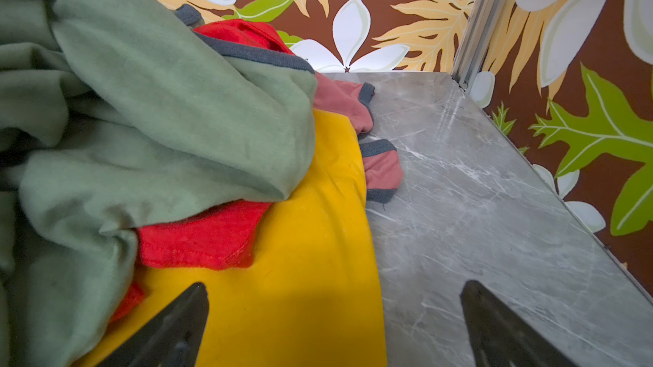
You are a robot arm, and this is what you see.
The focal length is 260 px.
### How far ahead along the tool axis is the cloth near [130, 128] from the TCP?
Approx. 3.1 inches

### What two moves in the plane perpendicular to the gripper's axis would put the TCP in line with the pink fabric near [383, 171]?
Right: 2.0 inches; down: 1.6 inches

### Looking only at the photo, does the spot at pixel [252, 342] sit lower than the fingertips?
Yes

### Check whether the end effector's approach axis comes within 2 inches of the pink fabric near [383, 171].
No

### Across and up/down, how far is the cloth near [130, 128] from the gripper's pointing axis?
Left: 4.6 inches; up: 1.2 inches

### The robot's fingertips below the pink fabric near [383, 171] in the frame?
Yes

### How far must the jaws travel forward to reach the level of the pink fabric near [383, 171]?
Approx. 5.9 inches

